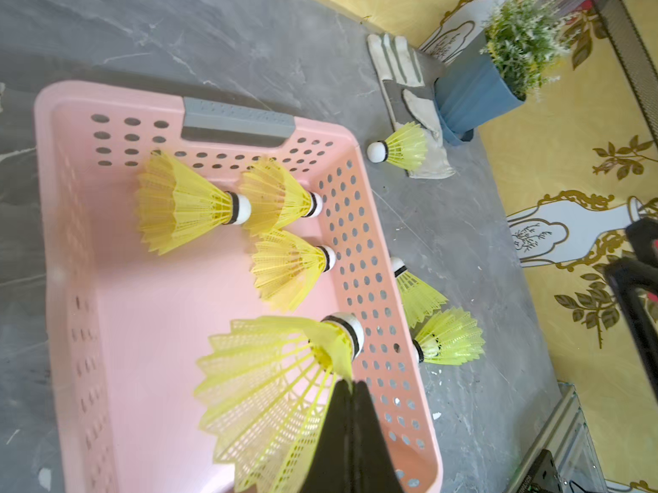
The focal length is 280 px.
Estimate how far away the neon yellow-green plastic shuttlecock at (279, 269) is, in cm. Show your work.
True size: about 5.9 cm
Edges: (253, 260), (315, 283)
Apparent size = sqrt((315 - 253)^2 + (283 - 260)^2) = 66 px
Depth = focal length * true size / apparent size = 280 * 5.9 / 66 = 25.0 cm
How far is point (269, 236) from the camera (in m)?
0.248
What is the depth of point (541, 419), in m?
0.509
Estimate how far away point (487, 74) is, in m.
0.454
